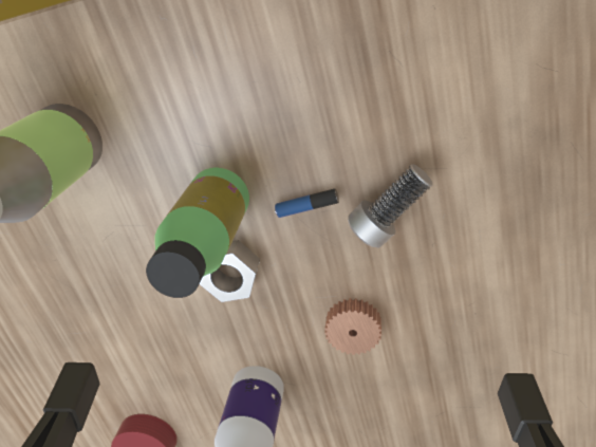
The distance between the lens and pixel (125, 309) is forty-four centimetres.
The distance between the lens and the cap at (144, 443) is forty-nine centimetres.
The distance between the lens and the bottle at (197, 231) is thirty centimetres.
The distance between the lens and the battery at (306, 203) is thirty-six centimetres.
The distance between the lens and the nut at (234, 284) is forty centimetres.
